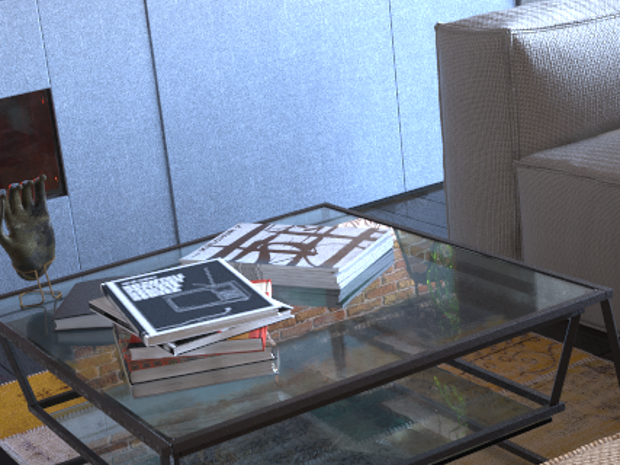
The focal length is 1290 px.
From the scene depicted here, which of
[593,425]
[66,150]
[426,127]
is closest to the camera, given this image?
[593,425]

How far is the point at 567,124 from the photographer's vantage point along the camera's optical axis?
2978mm

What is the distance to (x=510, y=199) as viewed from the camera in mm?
3031

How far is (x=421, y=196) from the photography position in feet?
13.3

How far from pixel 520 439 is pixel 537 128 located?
0.83 m

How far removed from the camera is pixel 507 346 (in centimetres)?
284

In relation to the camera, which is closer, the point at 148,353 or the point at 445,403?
the point at 148,353

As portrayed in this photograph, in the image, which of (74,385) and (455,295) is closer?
(74,385)

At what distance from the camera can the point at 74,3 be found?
335 centimetres

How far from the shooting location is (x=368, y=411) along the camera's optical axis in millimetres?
2154

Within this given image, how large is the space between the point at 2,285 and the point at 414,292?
5.39 ft

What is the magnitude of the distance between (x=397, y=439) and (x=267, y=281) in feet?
1.07

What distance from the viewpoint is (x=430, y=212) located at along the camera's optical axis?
3.88 meters

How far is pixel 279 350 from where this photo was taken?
1885 millimetres

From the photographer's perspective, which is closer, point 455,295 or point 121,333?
point 121,333

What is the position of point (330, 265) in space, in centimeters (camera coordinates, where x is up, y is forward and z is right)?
(-5, 213, 3)

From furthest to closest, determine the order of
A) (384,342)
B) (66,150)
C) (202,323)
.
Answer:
1. (66,150)
2. (384,342)
3. (202,323)

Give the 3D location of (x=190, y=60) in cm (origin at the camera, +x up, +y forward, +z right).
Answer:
(48, 356, -33)

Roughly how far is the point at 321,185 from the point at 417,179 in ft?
1.17

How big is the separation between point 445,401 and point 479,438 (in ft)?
0.62

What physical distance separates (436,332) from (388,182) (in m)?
2.15

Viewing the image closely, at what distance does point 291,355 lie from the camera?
1.86 metres

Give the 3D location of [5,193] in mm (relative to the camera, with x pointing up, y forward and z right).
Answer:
(65, 2105, -507)
